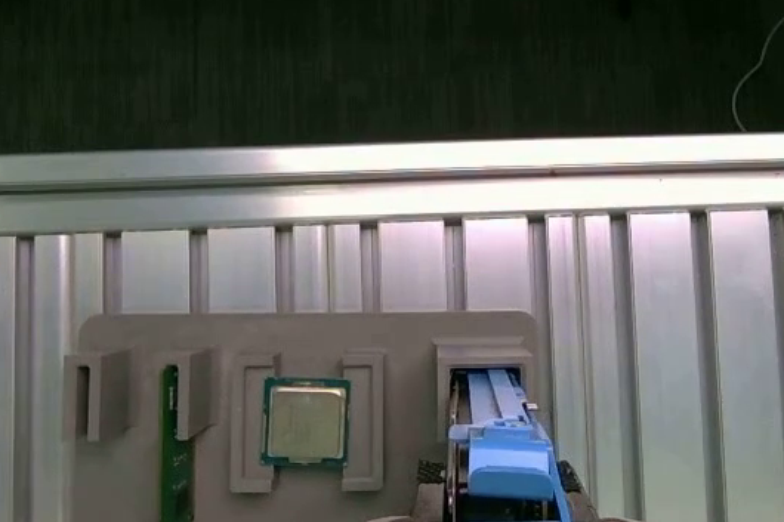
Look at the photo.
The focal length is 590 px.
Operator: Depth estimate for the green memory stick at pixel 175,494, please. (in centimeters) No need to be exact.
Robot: ~24 cm.
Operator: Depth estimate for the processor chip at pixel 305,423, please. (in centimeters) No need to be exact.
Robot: ~25 cm.
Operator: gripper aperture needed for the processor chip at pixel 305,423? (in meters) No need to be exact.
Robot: ~0.04 m.
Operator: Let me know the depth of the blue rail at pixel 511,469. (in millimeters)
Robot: ~125 mm.
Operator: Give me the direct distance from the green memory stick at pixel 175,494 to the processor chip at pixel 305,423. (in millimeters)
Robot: ~61 mm.
